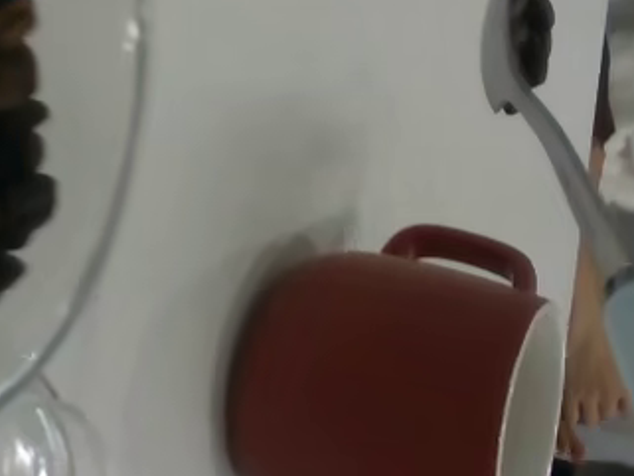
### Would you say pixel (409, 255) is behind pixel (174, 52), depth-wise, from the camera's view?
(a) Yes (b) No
a

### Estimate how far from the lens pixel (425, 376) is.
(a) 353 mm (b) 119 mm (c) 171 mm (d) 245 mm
a

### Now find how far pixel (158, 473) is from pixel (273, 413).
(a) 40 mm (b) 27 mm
a

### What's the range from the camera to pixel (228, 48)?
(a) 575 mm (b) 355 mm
b

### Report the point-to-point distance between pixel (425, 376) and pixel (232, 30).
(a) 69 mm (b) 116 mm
b

